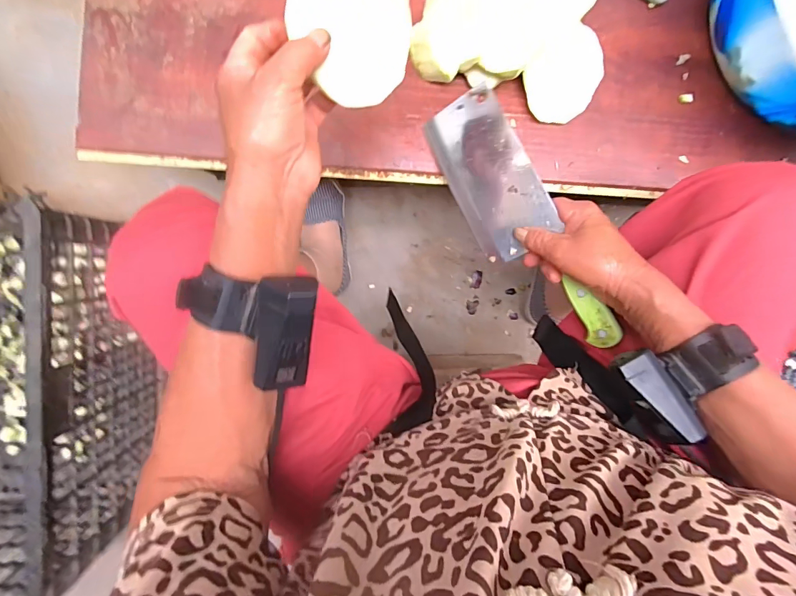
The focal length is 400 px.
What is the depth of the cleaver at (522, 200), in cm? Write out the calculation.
Endpoints: (462, 94), (598, 347)
Physical size ≈ 29.7 cm
Apparent size = sqrt((598 - 462)^2 + (347 - 94)^2) = 287 px
Distance from the camera = focal length * physical size / apparent size = 400 * 29.7 / 287 = 41.4 cm
